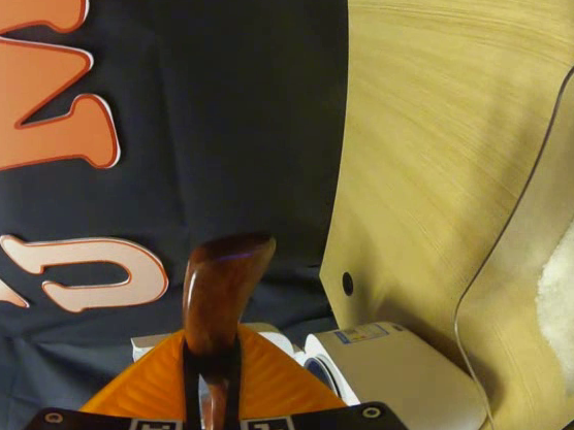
What's the distance from my viewpoint to the wooden table at (452, 63)? Answer: About 310 millimetres.
Judging by depth only, is the point at (71, 128) nearer to the viewer than the point at (191, 341)? True or false? Answer: False.
Which is closer to the camera if you compare the point at (128, 421) and the point at (76, 299)? Answer: The point at (128, 421).
Is the point at (215, 45) farther from the camera than the point at (260, 365), or is it the other way around? Answer: The point at (215, 45).
In this picture, how far from the camera is the point at (301, 157)? Answer: About 570 millimetres.
In the actual world, the point at (260, 365) is how far from the wooden table at (452, 63)? Answer: About 382 millimetres.
How far apart are the point at (215, 45) and the point at (76, 299) in real space, point to point? Answer: About 663 millimetres.
